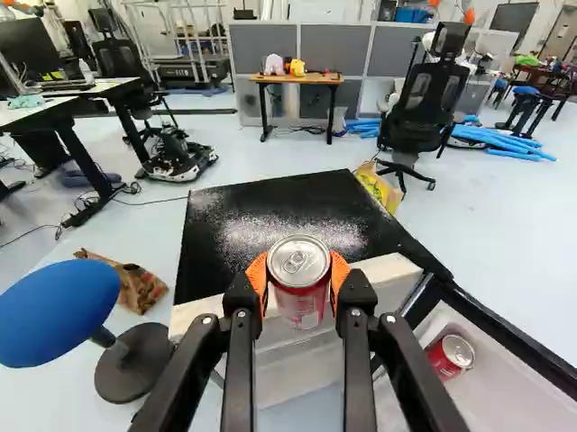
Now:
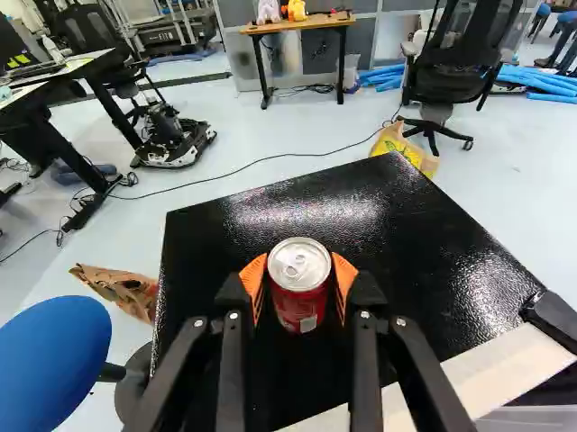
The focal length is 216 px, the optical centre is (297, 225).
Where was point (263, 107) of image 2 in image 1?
[262, 140]
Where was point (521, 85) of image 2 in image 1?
[480, 142]
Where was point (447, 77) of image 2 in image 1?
[411, 130]
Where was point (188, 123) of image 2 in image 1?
[194, 146]
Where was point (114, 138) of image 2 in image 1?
[121, 151]
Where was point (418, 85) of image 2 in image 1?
[389, 136]
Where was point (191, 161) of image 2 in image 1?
[192, 178]
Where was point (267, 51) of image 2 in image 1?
[270, 96]
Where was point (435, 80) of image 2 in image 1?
[401, 132]
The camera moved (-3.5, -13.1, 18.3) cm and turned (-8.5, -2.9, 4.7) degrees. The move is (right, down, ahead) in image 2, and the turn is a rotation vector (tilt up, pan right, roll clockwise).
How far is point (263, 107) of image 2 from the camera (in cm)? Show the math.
In image 1: (262, 140)
Lens distortion: small
Corrected for the turn = (262, 140) rotated by (8.5, 2.9, -4.7) degrees = (262, 104)
Parallax in y = 104 - 107 = -3 px, too small to triangulate
Depth by eye: about 244.4 cm
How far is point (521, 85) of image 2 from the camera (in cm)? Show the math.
In image 1: (480, 142)
Lens distortion: too large to triangulate
Depth by eye: about 218.3 cm
